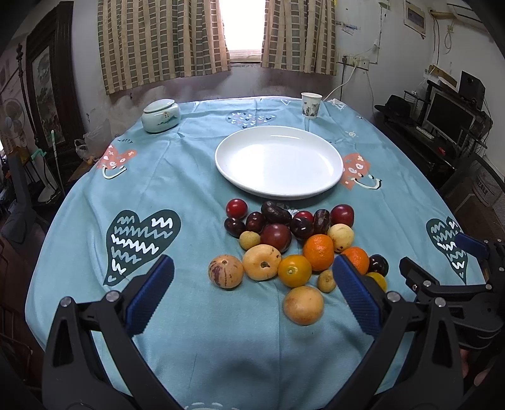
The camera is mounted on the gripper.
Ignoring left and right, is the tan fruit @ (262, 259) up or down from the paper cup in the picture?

Down.

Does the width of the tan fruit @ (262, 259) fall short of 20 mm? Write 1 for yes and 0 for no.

0

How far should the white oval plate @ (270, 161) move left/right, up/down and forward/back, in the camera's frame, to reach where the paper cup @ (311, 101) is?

Right by 155 mm, up by 244 mm and forward by 162 mm.

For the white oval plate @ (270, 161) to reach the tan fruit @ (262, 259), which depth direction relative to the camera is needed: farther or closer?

Closer.

